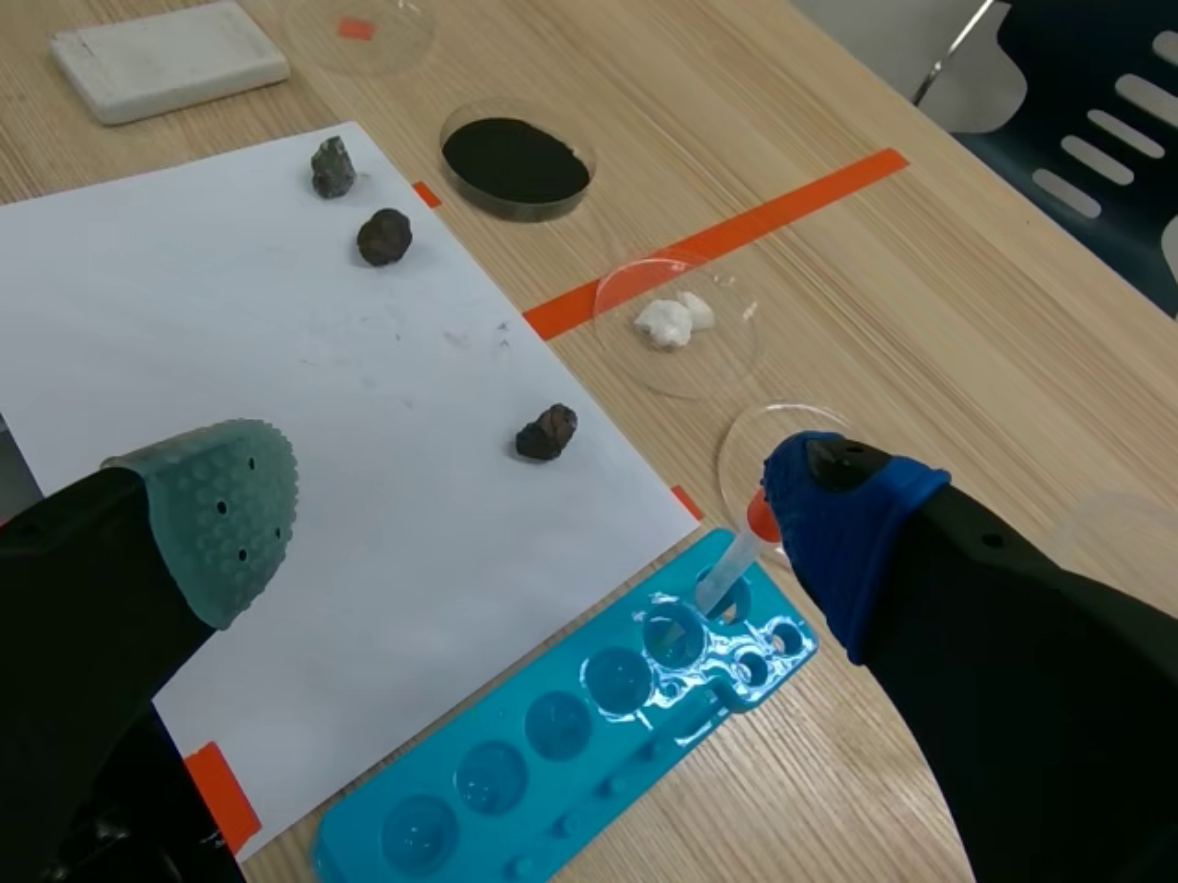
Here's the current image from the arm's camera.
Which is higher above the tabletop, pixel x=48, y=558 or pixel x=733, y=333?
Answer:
Pixel x=48, y=558
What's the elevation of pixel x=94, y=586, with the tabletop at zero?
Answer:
194 mm
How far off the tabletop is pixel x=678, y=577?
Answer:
72 mm
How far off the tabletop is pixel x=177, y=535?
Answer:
185 mm
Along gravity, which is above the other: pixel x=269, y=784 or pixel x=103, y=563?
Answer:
Pixel x=103, y=563
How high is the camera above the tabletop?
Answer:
283 mm
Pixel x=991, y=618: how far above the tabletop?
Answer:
217 mm
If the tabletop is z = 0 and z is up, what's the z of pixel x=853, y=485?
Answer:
203 mm
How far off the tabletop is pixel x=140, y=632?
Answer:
184 mm
